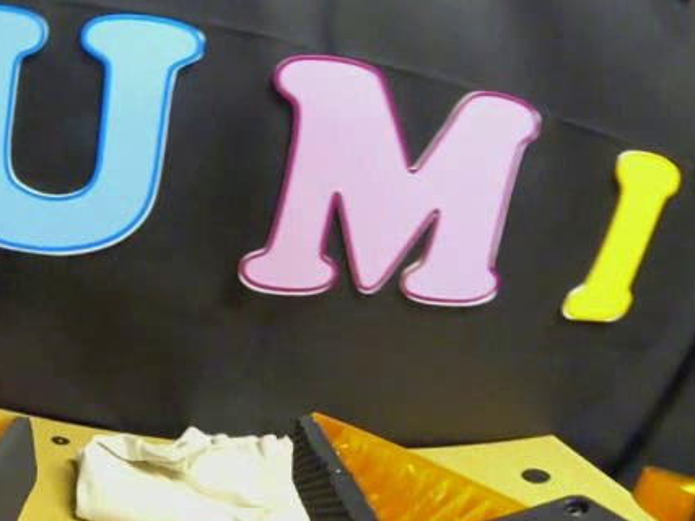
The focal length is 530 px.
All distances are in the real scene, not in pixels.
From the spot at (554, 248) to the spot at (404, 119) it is 0.311 metres.
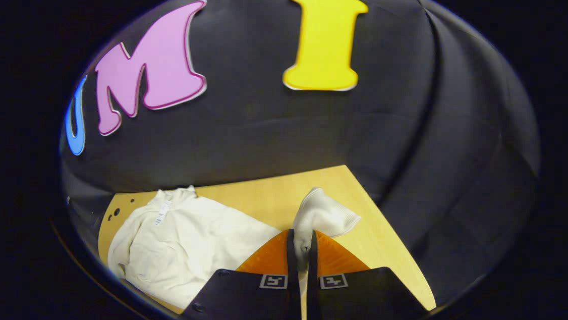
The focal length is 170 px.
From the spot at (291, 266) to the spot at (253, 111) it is 0.323 metres.
